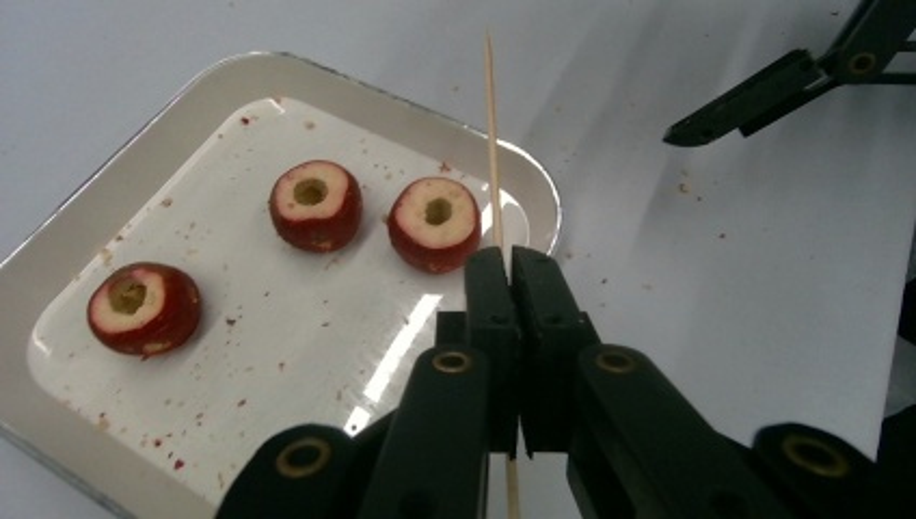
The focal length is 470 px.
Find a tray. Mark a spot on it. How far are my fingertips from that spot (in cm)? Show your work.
Where the fingertips would meet: pixel (498, 290), depth ≈ 11.4 cm
Tray: pixel (150, 427), depth ≈ 14.0 cm
Forward = object depth − fingertip depth = 14.0 − 11.4 = 2.6 cm
Right of the fingertips ≈ -10.2 cm
Down from the fingertips ≈ 4.3 cm
Total distance = √(forward² + right² + down²) = √(2.6² + (-10.2)² + 4.3²) = 11.4 cm
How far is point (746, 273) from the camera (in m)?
0.165
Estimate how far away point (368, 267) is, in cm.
16.2
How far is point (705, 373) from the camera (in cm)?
15.0
